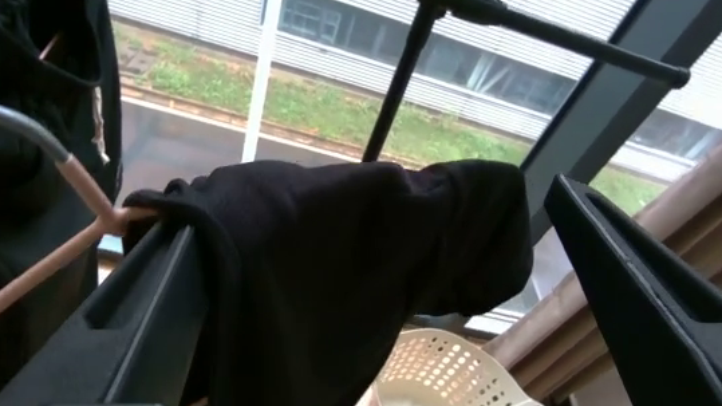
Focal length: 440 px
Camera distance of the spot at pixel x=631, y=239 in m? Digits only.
0.113

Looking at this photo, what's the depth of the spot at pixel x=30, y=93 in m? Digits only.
0.319

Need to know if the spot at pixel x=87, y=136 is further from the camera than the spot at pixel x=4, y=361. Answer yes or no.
Yes.

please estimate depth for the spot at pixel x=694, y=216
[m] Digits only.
0.443

